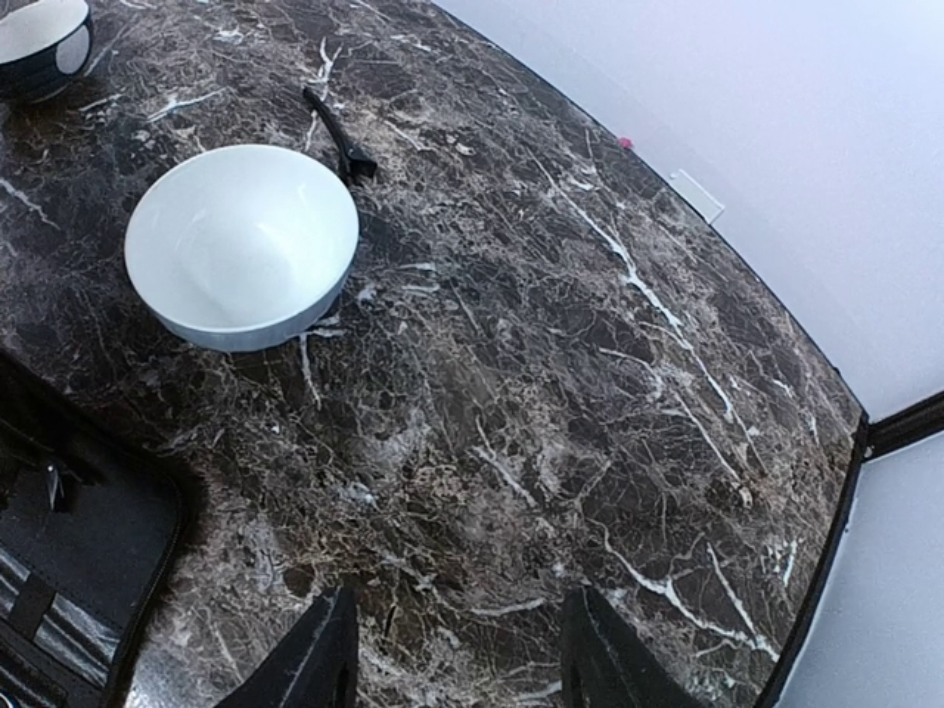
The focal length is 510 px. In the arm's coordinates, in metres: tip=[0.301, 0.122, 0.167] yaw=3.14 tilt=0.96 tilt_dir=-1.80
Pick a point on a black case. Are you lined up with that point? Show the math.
Black case: pixel (93, 516)
Going straight down, the gripper lands at: (364, 600)
Error right in the picture: about -0.137 m
Error up in the picture: about 0.022 m
Picture right, in the arm's axes = (cos(yaw), sin(yaw)) = (cos(3.14), sin(3.14)) = (-1.000, 0.002)
Picture up, in the arm's axes = (-sin(yaw), cos(yaw)) = (-0.002, -1.000)
Move = error right * picture right + error up * picture up = -0.137 * (-1.000, 0.002) + 0.022 * (-0.002, -1.000) = (0.137, -0.022) m
Goal = tip + move = (0.301, 0.122) + (0.137, -0.022) = (0.438, 0.100) m
Length of the move = sqrt(0.137^2 + (-0.022)^2) = 0.139 m
Lined up (within 0.02 m)? 0.139 >= 0.02, so no
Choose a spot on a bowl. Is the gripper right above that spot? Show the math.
Bowl: pixel (241, 242)
Going straight down, the gripper lands at: (364, 600)
Error right in the picture: about -0.089 m
Error up in the picture: about 0.185 m
Picture right, in the arm's axes = (cos(yaw), sin(yaw)) = (cos(3.14), sin(3.14)) = (-1.000, 0.002)
Picture up, in the arm's axes = (-sin(yaw), cos(yaw)) = (-0.002, -1.000)
Move = error right * picture right + error up * picture up = -0.089 * (-1.000, 0.002) + 0.185 * (-0.002, -1.000) = (0.089, -0.185) m
Goal = tip + move = (0.301, 0.122) + (0.089, -0.185) = (0.390, -0.063) m
Length of the move = sqrt(0.089^2 + (-0.185)^2) = 0.205 m
Lined up (within 0.02 m)? 0.205 >= 0.02, so no
